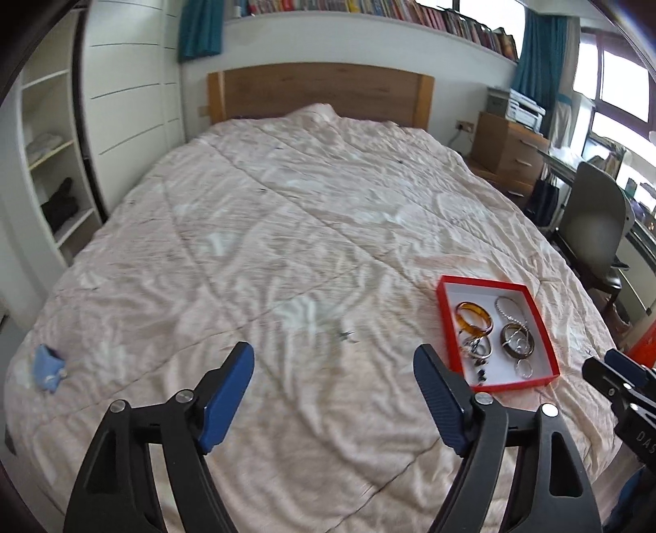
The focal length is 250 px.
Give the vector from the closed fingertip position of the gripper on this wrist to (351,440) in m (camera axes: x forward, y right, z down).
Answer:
(0.122, 0.021, 0.154)

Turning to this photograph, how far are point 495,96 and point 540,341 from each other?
1.90m

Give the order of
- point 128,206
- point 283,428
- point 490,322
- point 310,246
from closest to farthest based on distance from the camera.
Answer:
point 283,428, point 490,322, point 310,246, point 128,206

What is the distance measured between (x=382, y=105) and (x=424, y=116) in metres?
0.32

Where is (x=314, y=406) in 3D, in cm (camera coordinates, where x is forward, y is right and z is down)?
(28.0, -2.3, 15.6)

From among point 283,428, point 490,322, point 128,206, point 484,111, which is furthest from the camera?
point 484,111

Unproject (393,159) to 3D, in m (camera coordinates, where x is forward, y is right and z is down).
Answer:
(0.963, 0.255, -0.504)

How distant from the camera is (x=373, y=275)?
0.44 metres

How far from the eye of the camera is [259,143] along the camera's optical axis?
39.93 inches

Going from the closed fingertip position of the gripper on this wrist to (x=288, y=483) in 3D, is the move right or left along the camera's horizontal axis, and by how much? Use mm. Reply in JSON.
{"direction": "left", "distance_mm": 52}

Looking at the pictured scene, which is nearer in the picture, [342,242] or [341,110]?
[342,242]

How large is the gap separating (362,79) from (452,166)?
0.92 m

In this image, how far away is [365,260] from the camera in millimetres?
471

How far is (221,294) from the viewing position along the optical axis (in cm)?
39.7

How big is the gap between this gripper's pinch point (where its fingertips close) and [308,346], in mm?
218

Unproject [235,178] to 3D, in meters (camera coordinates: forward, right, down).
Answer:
(0.746, -0.323, -0.334)

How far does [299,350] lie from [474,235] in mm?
532

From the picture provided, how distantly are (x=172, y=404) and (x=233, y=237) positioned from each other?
19.37 inches

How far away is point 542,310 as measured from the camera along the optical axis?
383 mm

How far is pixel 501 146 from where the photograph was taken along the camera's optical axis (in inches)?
50.84

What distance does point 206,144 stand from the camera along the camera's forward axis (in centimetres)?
101.0

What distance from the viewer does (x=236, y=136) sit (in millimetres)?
1074

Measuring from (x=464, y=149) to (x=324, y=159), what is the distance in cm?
147.4

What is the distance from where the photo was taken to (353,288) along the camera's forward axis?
1.377 ft

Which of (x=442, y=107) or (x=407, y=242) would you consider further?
(x=442, y=107)

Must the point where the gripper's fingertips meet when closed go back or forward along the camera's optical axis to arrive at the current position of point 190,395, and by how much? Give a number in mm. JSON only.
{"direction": "back", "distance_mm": 62}
